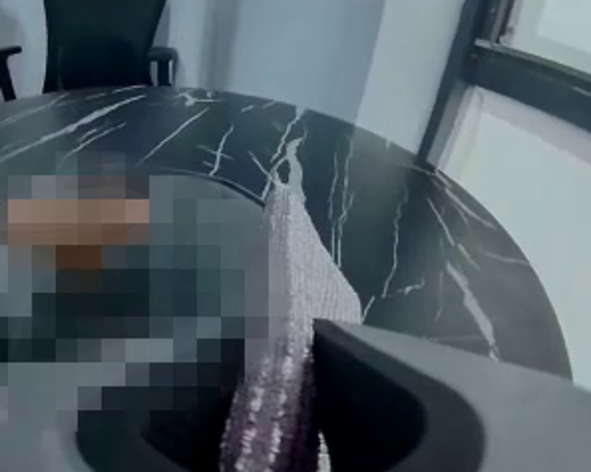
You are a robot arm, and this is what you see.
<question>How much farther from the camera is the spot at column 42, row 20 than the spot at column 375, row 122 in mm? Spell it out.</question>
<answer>one hundred eighty millimetres</answer>
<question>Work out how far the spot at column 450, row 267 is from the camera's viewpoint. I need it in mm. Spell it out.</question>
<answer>two hundred fifty-three millimetres</answer>
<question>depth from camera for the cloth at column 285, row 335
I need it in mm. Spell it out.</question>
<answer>ninety-six millimetres</answer>
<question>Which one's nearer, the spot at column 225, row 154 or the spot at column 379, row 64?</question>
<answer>the spot at column 225, row 154</answer>
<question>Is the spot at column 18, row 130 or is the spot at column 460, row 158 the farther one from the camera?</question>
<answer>the spot at column 460, row 158</answer>
